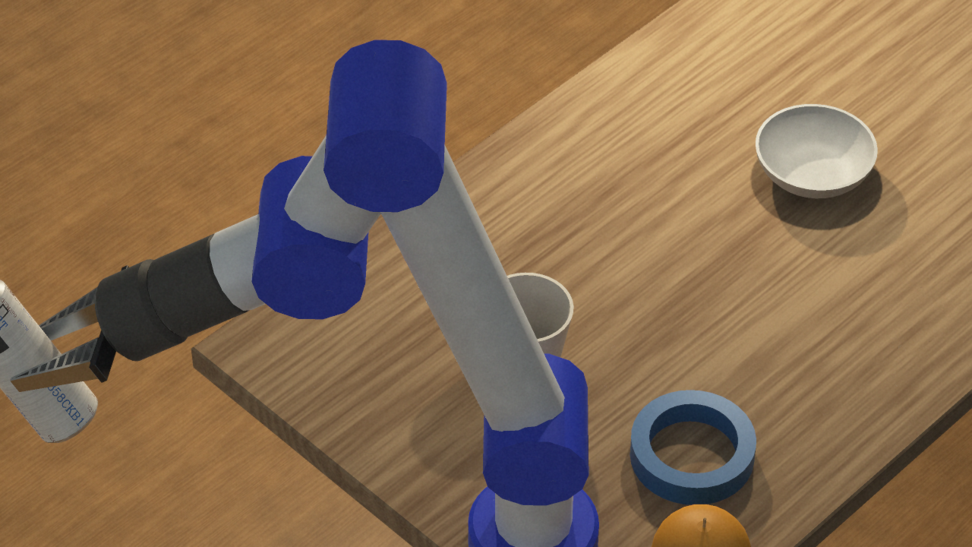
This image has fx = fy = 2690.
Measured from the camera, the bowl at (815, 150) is 256 centimeters away.
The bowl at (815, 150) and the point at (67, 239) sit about 126 centimeters from each other.
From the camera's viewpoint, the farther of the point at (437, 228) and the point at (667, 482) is the point at (667, 482).
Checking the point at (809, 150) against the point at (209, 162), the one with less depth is the point at (809, 150).
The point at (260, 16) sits 377 centimeters from the camera.
